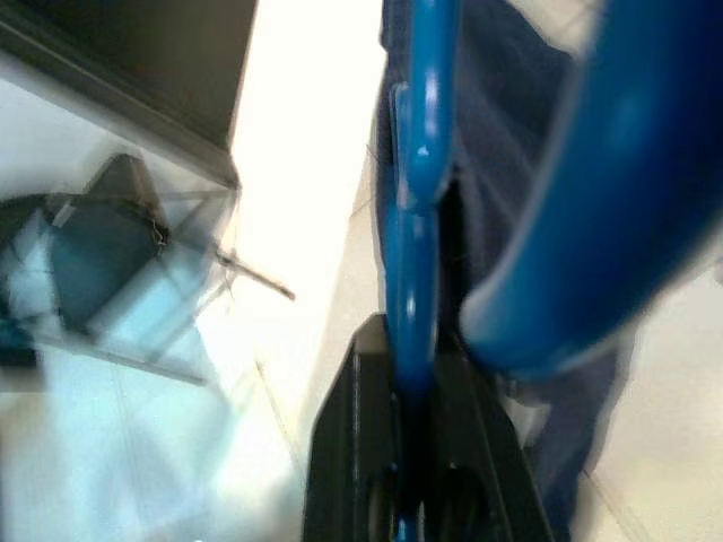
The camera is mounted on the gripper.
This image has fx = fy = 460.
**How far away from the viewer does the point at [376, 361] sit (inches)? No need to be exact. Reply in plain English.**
The camera is separated from the point at [376, 361] by 3 in.

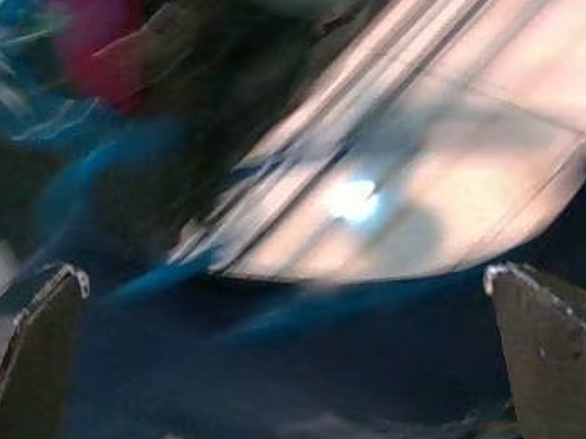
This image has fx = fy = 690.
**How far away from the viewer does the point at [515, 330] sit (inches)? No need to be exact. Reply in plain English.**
The camera is separated from the point at [515, 330] by 4 in.

